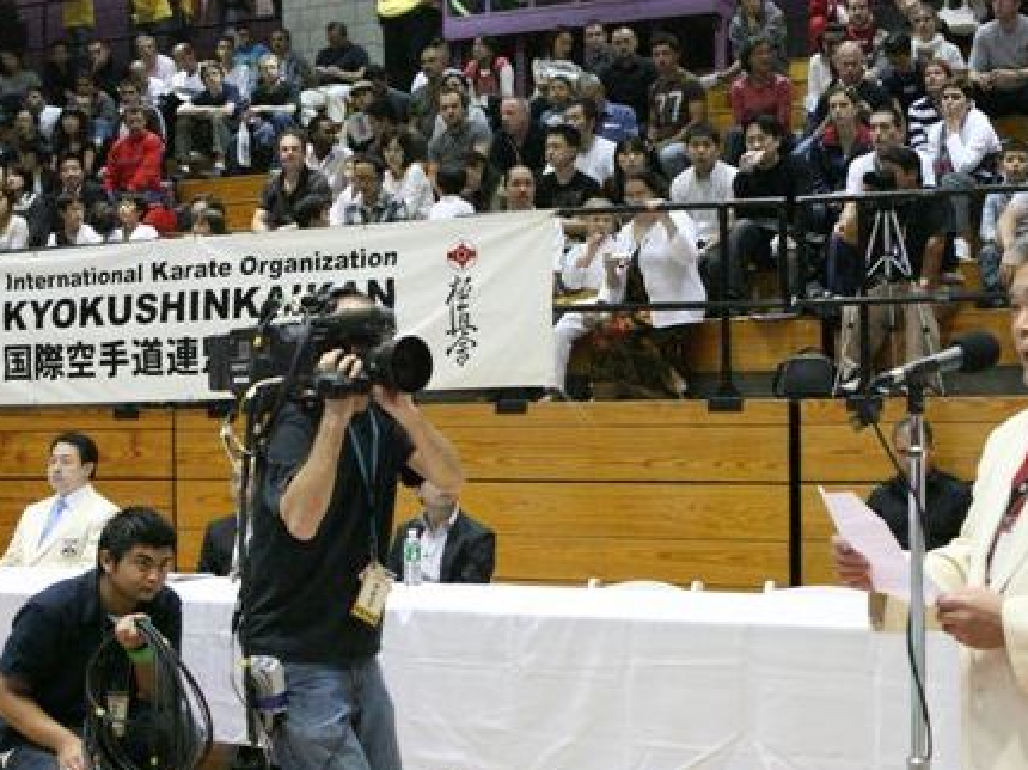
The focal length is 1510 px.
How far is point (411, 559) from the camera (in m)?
5.488
